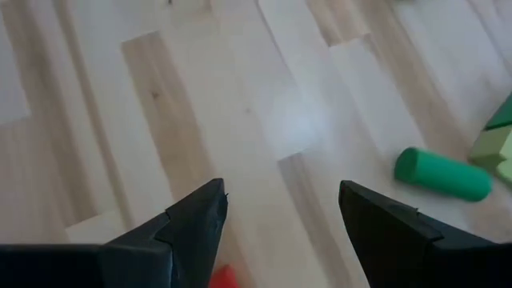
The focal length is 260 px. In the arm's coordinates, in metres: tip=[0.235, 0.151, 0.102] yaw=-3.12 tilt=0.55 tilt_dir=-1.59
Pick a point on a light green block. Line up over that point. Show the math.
Light green block: at (491, 151)
Going straight down, the gripper lands at: (270, 192)
Gap right in the picture ~ 0.181 m
Gap up in the picture ~ 0.031 m
Picture right, in the arm's axes = (cos(yaw), sin(yaw)) = (cos(-3.12), sin(-3.12)) = (-1.000, -0.022)
Picture up, in the arm's axes = (-sin(yaw), cos(yaw)) = (0.022, -1.000)
Move = gap right * picture right + gap up * picture up = 0.181 * (-1.000, -0.022) + 0.031 * (0.022, -1.000) = (-0.180, -0.035) m
New position = tip + move = (0.235, 0.151) + (-0.180, -0.035) = (0.055, 0.116) m
Distance to move = sqrt((-0.180)**2 + (-0.035)**2) = 0.183 m
Lined up before moving (within 0.02 m)? 0.183 >= 0.02, so no
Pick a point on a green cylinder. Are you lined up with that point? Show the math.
Green cylinder: at (426, 170)
Going straight down, the gripper lands at: (270, 192)
Gap right in the picture ~ 0.118 m
Gap up in the picture ~ 0.015 m
Picture right, in the arm's axes = (cos(yaw), sin(yaw)) = (cos(-3.12), sin(-3.12)) = (-1.000, -0.022)
Picture up, in the arm's axes = (-sin(yaw), cos(yaw)) = (0.022, -1.000)
Move = gap right * picture right + gap up * picture up = 0.118 * (-1.000, -0.022) + 0.015 * (0.022, -1.000) = (-0.118, -0.018) m
New position = tip + move = (0.235, 0.151) + (-0.118, -0.018) = (0.117, 0.133) m
Distance to move = sqrt((-0.118)**2 + (-0.018)**2) = 0.119 m
Lined up (within 0.02 m)? 0.119 >= 0.02, so no
